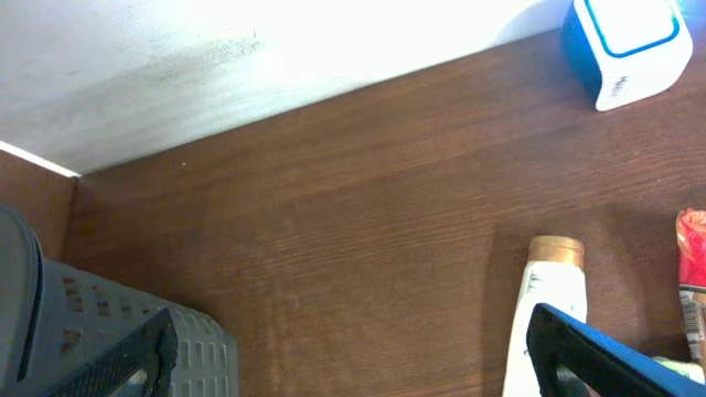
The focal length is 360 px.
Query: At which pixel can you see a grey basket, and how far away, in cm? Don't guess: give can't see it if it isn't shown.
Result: (x=99, y=330), 22.9 centimetres
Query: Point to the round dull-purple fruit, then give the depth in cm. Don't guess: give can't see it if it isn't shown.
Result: can't see it
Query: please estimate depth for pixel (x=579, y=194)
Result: 39.6 centimetres.
